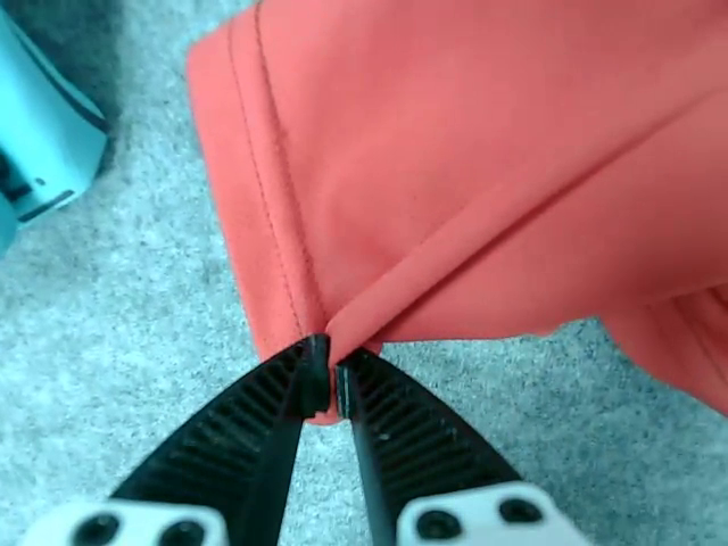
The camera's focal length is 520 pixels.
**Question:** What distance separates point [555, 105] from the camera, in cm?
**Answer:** 11.6

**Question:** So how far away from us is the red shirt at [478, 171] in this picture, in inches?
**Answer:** 4.8

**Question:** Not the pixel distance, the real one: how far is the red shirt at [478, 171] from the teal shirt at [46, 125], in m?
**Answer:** 0.099

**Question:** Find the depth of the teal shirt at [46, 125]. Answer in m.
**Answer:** 0.116

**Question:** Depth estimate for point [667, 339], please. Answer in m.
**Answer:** 0.133

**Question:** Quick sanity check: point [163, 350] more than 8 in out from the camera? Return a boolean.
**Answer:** False

